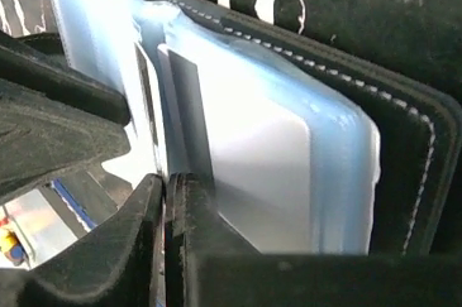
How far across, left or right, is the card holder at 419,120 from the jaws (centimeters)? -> Roughly 4.6 cm to the right for the card holder at 419,120.
